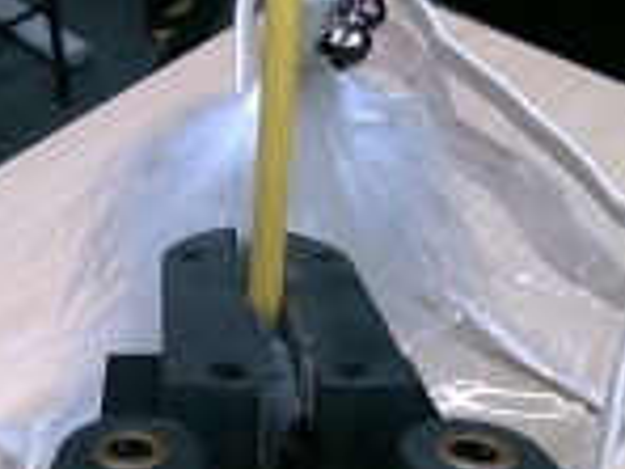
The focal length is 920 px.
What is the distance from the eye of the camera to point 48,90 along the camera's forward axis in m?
1.70

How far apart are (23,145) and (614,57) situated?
0.98 metres

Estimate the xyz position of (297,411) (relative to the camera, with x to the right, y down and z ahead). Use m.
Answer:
(-0.002, 0.017, 0.088)

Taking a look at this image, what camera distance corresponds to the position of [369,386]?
0.265 feet

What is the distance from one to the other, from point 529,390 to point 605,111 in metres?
0.24

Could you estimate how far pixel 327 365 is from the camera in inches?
3.29

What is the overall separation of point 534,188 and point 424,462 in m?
0.27

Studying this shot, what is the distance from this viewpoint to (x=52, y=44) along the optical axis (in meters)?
1.62

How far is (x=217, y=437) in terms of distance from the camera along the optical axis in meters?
0.08

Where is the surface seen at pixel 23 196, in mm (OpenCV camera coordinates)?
(-177, -23, 543)

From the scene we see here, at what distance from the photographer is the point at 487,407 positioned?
0.45 metres

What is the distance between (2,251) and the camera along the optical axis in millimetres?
509

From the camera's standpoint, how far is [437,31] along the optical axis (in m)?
0.31

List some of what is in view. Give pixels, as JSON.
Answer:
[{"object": "thin yellow wand", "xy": [289, 31]}]
